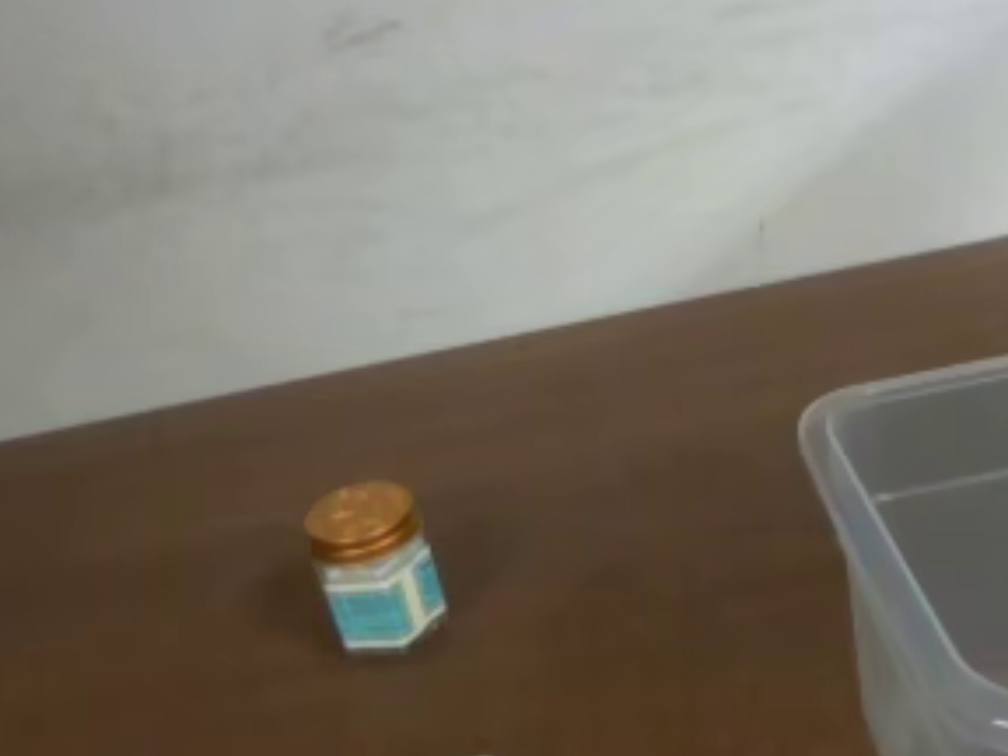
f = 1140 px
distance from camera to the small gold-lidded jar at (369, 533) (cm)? Roughly 38.9 cm from the viewpoint.
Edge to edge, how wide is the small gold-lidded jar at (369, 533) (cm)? Around 3.7 cm, I'd say.
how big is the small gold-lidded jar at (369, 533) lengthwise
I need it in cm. Looks like 5.9 cm.
